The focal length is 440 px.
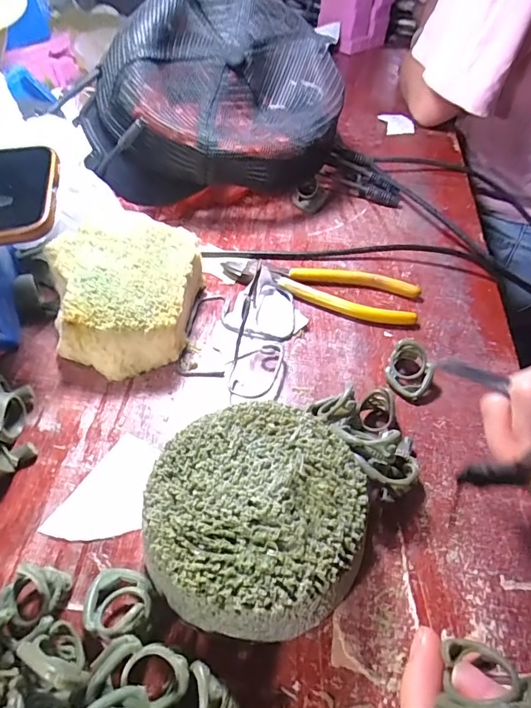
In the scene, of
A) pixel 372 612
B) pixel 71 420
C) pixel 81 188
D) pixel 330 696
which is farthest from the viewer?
pixel 81 188

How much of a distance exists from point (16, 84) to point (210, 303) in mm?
278

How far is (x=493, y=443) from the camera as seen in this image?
208 millimetres

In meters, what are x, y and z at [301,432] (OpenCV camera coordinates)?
(0.019, 0.040, 0.219)

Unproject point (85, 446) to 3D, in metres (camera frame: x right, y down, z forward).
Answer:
(-0.105, 0.054, 0.258)

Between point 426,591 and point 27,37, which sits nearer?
point 426,591

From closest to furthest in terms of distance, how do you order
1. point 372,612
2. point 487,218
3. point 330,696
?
point 330,696
point 372,612
point 487,218

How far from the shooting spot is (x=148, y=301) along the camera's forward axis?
280 mm

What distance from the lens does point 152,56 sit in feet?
1.17

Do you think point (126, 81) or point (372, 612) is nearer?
point (372, 612)

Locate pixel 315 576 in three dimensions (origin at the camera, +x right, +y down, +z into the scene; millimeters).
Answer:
(21, 92, 173)

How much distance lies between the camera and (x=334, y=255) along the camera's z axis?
1.251ft

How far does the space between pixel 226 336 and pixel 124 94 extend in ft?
0.67

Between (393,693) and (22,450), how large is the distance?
222mm

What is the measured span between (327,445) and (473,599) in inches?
4.14

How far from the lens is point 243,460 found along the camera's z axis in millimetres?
205

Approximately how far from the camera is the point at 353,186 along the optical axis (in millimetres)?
446

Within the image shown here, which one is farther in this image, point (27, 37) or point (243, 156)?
point (27, 37)

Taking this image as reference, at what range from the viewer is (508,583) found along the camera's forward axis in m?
0.21

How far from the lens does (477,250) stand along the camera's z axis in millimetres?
388

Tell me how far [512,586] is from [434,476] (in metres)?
0.07

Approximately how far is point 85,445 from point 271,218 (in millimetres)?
269

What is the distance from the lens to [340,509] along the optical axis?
0.19m
